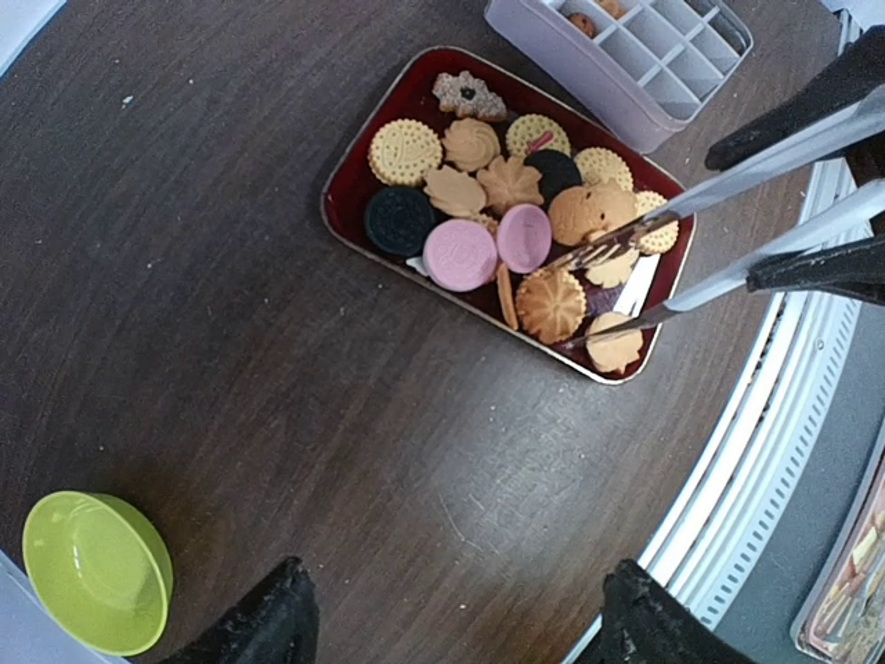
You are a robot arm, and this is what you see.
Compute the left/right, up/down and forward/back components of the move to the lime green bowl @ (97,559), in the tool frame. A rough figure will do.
Left 0.25m, down 0.14m, forward 0.09m
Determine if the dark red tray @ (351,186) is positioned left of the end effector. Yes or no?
Yes
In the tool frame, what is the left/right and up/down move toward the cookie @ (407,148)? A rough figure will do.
Left 0.03m, up 0.09m
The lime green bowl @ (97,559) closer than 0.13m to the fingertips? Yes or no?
No
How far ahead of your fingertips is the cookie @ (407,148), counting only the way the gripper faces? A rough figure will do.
Roughly 0.25m
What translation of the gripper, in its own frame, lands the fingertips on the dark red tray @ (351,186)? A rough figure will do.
Left 0.07m, up 0.06m, forward 0.24m
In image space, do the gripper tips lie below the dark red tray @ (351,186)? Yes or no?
Yes
